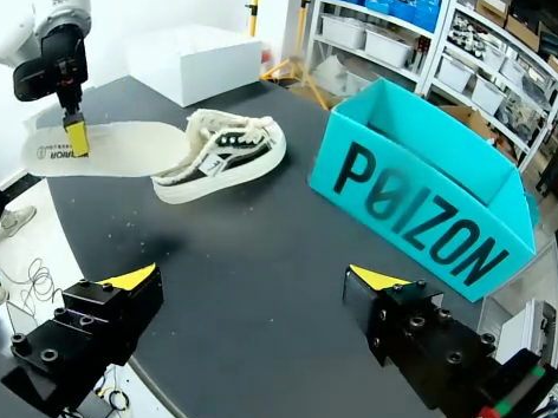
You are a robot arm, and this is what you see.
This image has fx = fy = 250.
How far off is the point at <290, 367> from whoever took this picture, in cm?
25.5 cm

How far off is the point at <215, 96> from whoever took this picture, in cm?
62.1 cm

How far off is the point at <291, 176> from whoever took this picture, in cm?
45.6 cm

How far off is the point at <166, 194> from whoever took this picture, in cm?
36.1 cm

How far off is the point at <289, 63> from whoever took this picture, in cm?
213.9 cm

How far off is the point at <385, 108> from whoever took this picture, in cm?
52.3 cm

